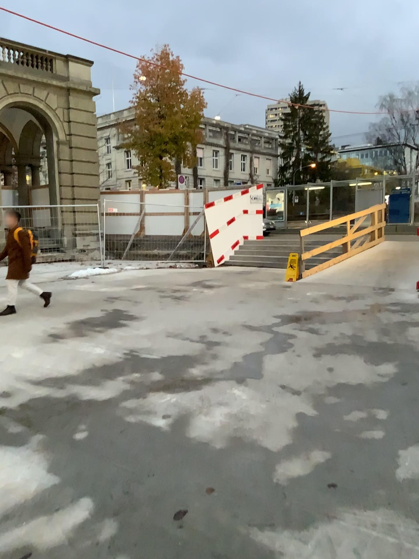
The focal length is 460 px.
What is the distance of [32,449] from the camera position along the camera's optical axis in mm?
2986

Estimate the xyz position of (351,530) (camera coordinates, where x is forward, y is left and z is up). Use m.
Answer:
(2.11, -0.65, -1.17)

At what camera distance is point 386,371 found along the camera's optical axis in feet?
13.5

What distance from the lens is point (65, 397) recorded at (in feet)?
12.6

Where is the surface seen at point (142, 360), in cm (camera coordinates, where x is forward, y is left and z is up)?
(477, 69, -89)

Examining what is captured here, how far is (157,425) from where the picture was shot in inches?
128

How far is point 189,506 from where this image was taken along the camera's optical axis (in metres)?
2.34

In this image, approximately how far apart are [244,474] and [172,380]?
1.67 metres

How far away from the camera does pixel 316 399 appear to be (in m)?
3.60

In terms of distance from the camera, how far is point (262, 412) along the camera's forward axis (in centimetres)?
341

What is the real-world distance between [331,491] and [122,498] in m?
1.10

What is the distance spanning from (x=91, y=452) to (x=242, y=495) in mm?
1046

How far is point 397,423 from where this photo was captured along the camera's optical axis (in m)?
3.14

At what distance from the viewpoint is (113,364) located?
4656 mm

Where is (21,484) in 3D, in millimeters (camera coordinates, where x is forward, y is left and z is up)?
(2602, 1048, -1185)
